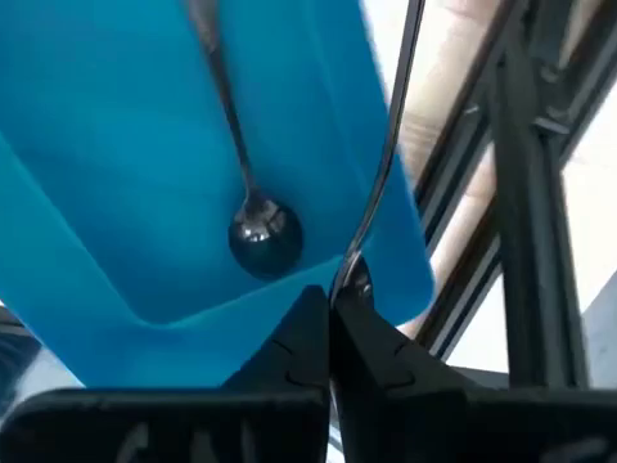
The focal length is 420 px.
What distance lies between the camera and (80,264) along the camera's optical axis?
230mm

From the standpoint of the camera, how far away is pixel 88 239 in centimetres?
23.2

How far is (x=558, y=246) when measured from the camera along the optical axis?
0.18m

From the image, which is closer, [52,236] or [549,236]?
[549,236]

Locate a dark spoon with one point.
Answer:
(391, 143)

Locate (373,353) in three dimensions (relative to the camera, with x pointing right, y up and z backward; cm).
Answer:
(1.1, -2.0, -7.0)

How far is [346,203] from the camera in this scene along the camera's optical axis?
0.823 feet

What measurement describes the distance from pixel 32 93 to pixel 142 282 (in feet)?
0.39

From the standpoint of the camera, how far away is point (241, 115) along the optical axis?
0.712 feet

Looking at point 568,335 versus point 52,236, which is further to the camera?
point 52,236

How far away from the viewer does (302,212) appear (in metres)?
0.25

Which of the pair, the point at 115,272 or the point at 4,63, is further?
the point at 115,272

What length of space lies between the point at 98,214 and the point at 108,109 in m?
0.06

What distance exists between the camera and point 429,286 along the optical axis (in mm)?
210

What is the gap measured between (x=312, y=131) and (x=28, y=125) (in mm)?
145

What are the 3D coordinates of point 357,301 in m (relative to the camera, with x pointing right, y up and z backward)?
(0.011, -0.016, -0.093)

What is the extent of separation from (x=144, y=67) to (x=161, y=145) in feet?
0.13

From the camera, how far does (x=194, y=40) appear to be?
0.649 ft
